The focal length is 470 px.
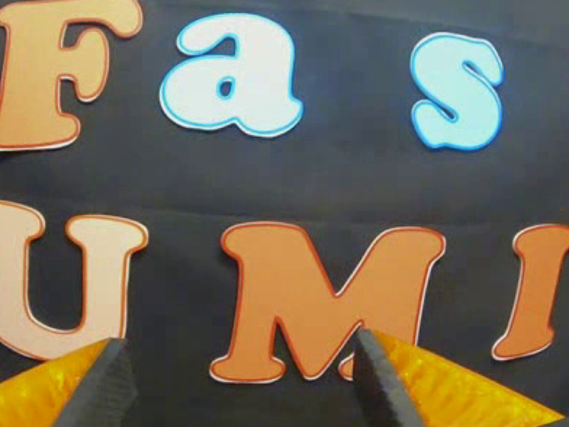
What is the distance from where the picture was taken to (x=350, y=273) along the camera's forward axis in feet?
2.249

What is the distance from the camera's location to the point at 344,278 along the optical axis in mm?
684

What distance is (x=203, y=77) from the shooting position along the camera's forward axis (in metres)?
0.665

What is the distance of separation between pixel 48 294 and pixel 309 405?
0.457 meters

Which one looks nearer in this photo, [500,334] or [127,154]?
[127,154]

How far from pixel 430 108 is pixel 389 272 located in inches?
11.64

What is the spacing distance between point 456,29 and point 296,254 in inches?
19.91

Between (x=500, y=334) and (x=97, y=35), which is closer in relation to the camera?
(x=97, y=35)

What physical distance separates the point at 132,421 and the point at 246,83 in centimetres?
65.0

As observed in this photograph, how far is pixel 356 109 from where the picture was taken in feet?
2.244

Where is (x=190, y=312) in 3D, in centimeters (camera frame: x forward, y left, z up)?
(66.9, 13.5, -17.1)

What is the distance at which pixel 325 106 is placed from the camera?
68.2cm

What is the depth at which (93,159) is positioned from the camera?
0.647 metres

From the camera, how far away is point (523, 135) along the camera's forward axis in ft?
2.387

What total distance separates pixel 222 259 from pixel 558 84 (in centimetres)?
70.1

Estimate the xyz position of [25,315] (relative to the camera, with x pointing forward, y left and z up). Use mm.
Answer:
(646, 403, -203)

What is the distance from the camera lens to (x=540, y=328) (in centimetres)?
75.6

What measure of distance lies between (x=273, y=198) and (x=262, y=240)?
0.071 m

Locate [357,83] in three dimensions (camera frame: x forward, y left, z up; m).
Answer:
(0.684, -0.117, 0.224)

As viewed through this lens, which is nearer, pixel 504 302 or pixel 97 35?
pixel 97 35

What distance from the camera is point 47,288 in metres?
0.646
